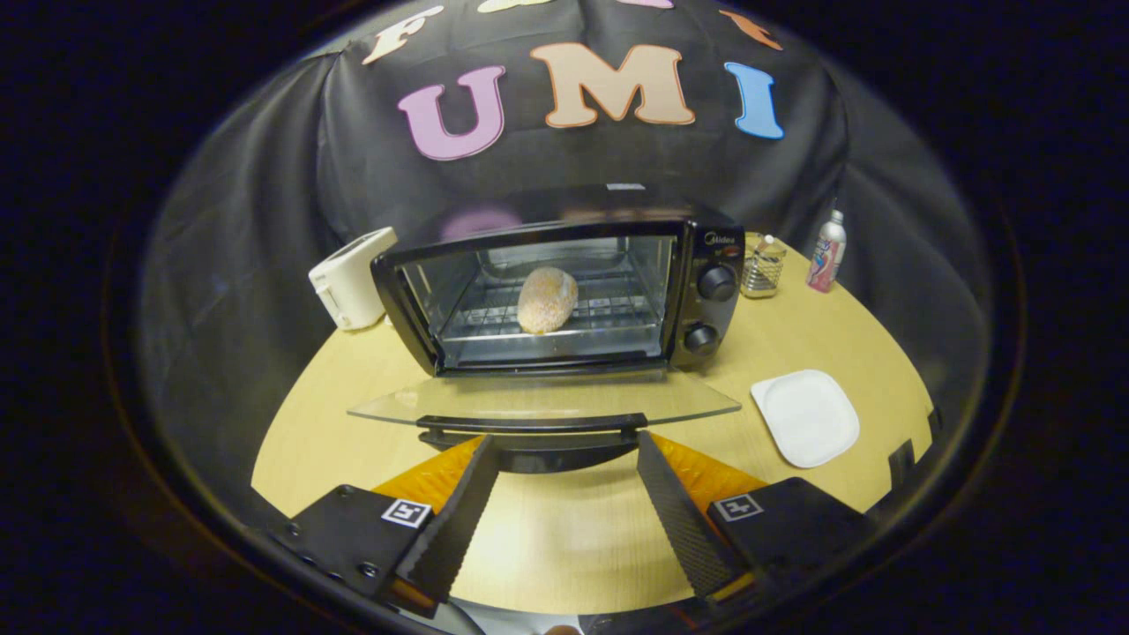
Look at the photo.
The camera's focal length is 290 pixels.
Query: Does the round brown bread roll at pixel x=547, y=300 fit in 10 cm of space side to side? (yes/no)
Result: Yes
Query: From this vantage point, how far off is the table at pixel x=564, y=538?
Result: 19.4 cm
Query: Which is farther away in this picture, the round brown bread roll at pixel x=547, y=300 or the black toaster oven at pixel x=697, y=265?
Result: The round brown bread roll
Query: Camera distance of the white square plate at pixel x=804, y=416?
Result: 24.0 cm
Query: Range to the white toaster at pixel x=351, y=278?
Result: 41.3 cm
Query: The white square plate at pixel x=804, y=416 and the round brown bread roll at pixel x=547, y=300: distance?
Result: 34.0 cm
